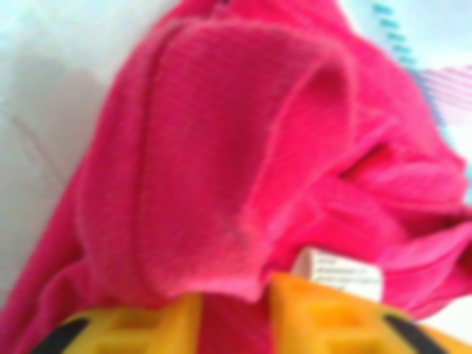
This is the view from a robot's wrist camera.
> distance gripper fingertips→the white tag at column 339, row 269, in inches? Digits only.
1.6
